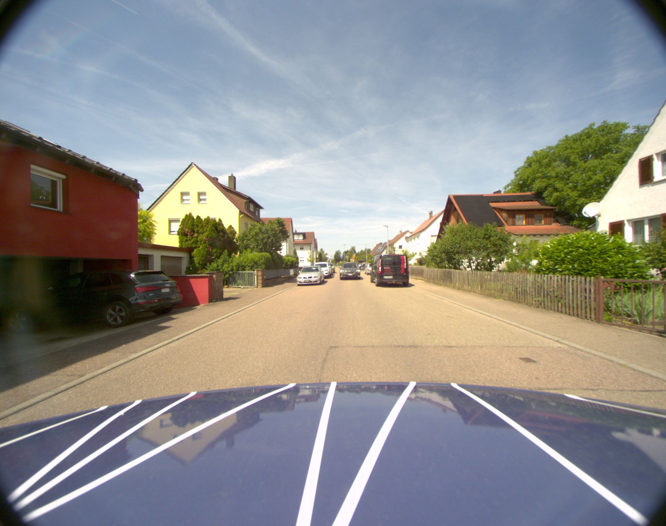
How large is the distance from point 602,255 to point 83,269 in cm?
1710

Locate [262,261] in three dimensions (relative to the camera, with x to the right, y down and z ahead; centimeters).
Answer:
(-493, -26, 1609)

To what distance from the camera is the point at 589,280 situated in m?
6.10

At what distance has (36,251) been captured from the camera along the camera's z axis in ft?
20.9

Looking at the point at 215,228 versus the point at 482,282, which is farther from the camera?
the point at 215,228

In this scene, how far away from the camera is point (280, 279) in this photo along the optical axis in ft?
63.8

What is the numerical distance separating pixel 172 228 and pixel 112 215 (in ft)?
47.9

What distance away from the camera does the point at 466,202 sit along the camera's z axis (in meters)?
26.8

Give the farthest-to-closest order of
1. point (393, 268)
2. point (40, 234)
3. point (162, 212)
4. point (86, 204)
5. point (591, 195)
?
point (591, 195) → point (162, 212) → point (393, 268) → point (86, 204) → point (40, 234)

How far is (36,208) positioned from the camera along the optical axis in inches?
259

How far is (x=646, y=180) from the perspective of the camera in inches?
411

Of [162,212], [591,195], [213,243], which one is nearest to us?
[213,243]

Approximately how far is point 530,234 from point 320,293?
70.6 feet

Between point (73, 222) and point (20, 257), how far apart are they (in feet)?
5.43

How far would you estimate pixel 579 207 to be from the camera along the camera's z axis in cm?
2326

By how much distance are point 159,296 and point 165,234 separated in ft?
57.5

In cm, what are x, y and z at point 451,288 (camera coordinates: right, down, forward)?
(626, 119, 1247)

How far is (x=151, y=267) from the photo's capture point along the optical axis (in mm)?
12235

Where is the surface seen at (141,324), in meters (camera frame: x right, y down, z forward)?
(-6.16, 1.89, 7.46)

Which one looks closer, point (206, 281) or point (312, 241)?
point (206, 281)

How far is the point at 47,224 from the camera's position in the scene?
6617 millimetres

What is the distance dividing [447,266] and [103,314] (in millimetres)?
15404

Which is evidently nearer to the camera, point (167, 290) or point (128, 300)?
point (128, 300)
